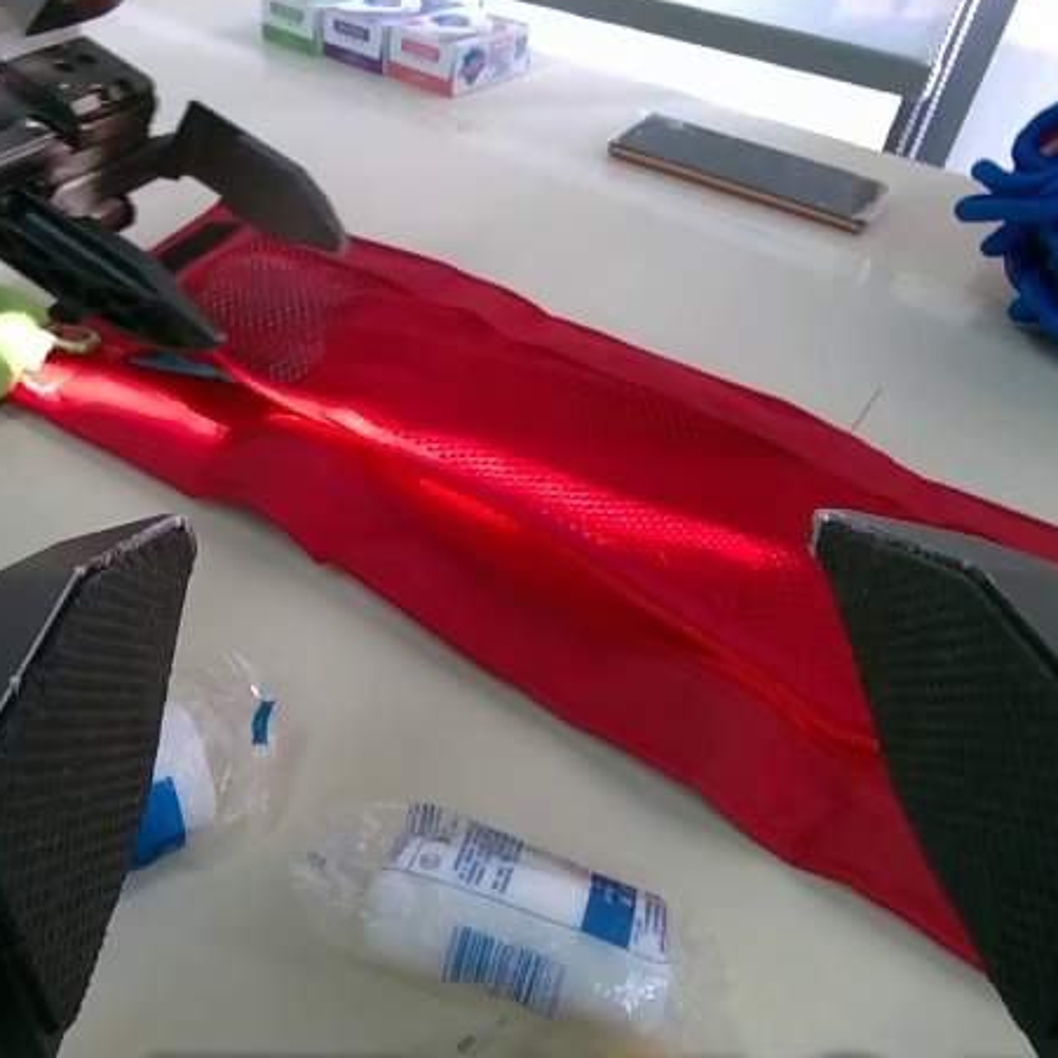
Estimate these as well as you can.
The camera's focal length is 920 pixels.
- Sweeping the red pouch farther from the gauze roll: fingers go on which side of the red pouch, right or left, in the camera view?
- Left
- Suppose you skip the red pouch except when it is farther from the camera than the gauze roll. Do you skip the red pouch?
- No
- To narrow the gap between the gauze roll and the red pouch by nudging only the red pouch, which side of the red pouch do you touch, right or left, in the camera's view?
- Right
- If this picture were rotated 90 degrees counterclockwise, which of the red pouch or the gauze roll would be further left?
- The red pouch
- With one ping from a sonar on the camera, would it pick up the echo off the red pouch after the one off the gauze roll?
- Yes
